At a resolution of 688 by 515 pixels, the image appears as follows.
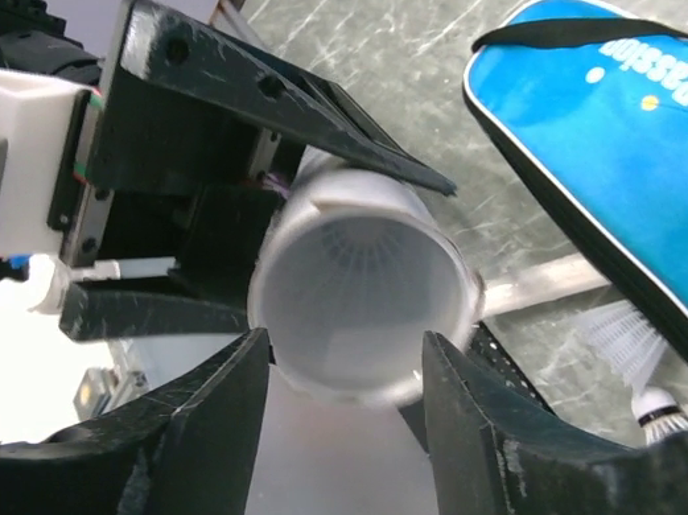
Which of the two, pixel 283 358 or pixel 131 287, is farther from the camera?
pixel 131 287

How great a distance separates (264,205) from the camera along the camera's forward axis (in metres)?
0.242

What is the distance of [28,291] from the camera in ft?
2.716

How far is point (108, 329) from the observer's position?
18.5 cm

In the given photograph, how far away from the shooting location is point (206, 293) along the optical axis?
0.201m

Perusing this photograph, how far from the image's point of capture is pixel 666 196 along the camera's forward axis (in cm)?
28.6

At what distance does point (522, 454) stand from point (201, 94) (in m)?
0.146

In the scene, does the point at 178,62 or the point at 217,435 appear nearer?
the point at 217,435

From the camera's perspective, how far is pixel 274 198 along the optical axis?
245 mm

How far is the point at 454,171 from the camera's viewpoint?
1.497ft

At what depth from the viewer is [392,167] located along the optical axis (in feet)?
0.627

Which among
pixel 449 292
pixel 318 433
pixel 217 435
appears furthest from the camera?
pixel 318 433

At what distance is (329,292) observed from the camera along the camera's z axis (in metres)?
0.179

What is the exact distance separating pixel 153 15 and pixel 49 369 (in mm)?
1874

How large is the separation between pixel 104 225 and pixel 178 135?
0.042 metres

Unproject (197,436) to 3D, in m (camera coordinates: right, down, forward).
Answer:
(-0.024, 0.030, 0.086)

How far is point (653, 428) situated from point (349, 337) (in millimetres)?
247

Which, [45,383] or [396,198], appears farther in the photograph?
[45,383]

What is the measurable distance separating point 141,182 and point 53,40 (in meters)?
0.114

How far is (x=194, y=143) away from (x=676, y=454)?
0.622 feet

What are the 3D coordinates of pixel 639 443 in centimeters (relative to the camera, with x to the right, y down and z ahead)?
(20.1, 12.6, 33.7)

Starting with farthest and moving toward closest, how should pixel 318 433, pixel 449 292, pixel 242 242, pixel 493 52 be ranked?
pixel 318 433
pixel 493 52
pixel 242 242
pixel 449 292

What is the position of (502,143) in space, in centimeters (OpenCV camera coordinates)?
(11.0, -7.9, 35.7)
